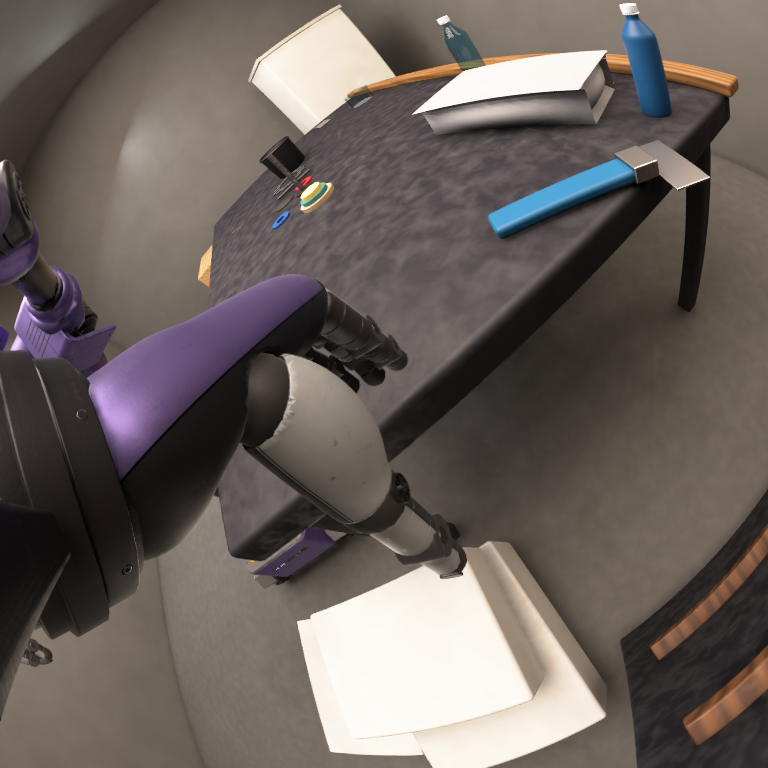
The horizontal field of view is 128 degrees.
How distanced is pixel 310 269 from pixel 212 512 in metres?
1.878

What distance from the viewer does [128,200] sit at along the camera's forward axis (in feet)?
8.289

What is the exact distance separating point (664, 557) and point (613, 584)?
0.556 ft

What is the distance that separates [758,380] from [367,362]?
1254mm

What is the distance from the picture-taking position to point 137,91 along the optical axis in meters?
1.841

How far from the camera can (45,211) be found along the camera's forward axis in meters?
2.035

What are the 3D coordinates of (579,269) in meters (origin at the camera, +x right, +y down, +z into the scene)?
(0.255, -0.150, 0.383)

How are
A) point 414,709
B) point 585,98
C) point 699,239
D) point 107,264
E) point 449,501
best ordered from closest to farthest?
point 585,98, point 414,709, point 699,239, point 449,501, point 107,264

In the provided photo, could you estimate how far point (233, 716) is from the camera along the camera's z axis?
111.9cm

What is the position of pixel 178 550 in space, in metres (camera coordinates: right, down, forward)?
(-1.505, 1.219, 2.003)

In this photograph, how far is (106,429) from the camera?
6.9cm

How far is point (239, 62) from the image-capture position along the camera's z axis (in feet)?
6.961

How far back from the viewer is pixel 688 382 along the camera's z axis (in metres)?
0.801

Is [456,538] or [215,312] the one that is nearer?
[215,312]

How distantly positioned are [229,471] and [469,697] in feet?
2.243

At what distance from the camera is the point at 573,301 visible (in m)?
1.176

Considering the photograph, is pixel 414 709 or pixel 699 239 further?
pixel 699 239

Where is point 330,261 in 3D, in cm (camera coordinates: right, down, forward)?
(-11.1, -25.4, 67.6)

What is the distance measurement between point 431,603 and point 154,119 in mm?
4174

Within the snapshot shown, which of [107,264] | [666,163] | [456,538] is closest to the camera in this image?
[666,163]

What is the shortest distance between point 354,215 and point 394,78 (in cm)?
132.9

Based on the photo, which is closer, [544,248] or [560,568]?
[544,248]

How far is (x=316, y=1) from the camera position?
1889 mm
